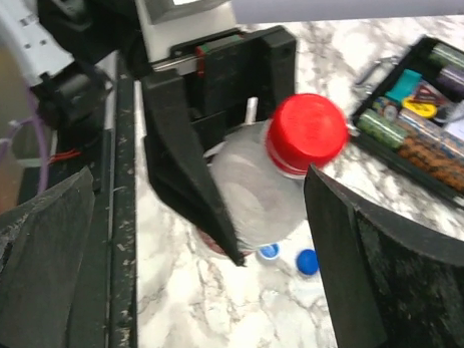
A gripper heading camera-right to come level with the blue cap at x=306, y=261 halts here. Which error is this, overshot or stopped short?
stopped short
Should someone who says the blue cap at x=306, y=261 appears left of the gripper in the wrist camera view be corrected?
yes
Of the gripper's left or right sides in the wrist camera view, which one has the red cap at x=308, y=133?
right
